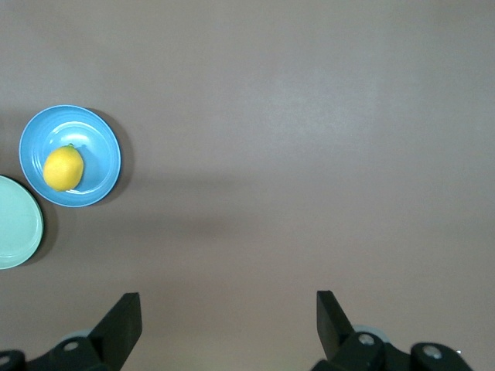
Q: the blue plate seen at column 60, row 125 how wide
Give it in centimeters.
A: 20.2 centimeters
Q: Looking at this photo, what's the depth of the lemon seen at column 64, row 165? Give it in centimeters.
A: 55.3 centimeters
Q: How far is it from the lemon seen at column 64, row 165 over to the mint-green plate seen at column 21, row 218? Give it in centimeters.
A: 18.0 centimeters
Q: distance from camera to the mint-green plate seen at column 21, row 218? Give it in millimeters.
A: 617 millimeters
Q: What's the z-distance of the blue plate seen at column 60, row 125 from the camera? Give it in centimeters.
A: 58.9 centimeters
